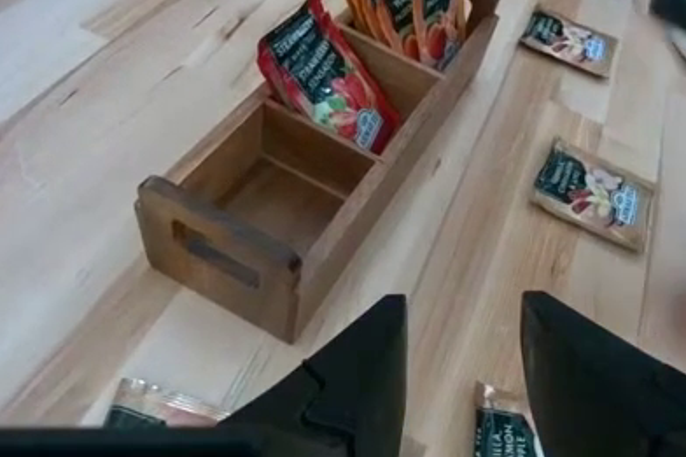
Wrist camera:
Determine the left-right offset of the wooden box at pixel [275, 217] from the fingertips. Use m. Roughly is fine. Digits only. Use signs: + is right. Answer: -0.08
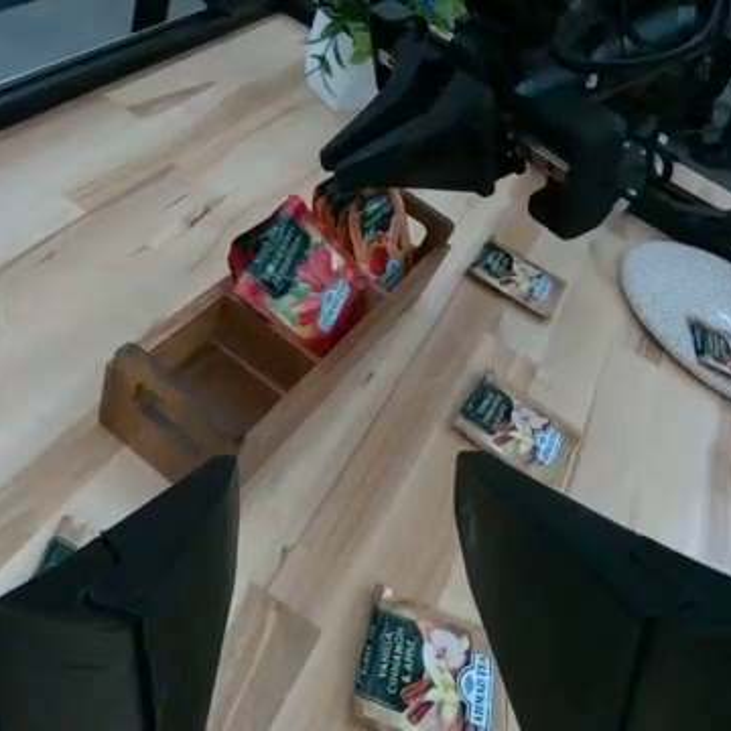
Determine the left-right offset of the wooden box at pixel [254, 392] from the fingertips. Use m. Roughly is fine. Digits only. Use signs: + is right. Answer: -0.03
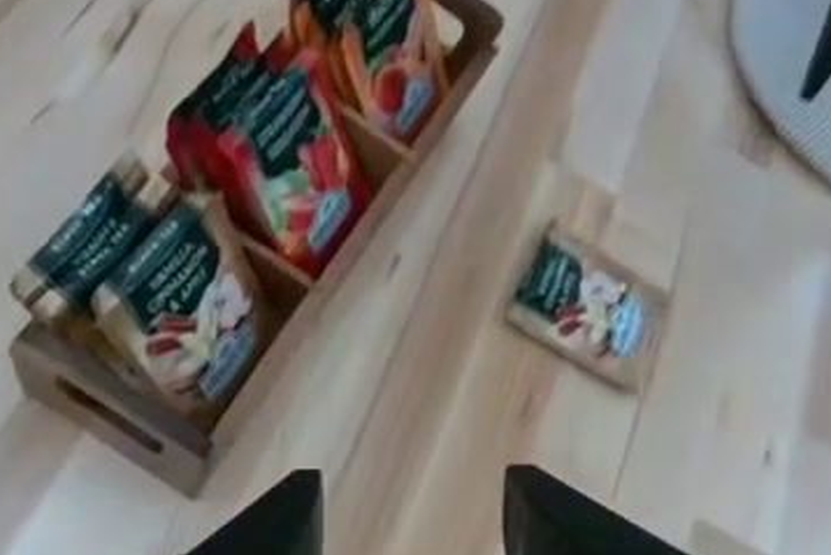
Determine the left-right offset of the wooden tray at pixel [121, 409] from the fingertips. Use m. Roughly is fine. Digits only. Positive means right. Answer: -0.08
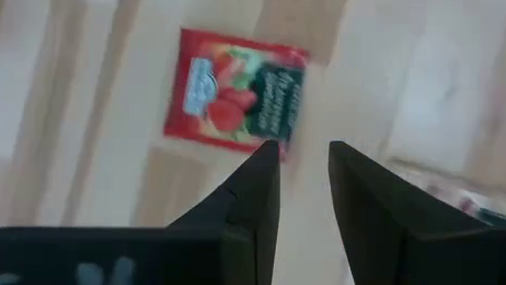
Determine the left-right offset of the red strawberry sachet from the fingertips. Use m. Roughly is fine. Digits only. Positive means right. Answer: -0.03
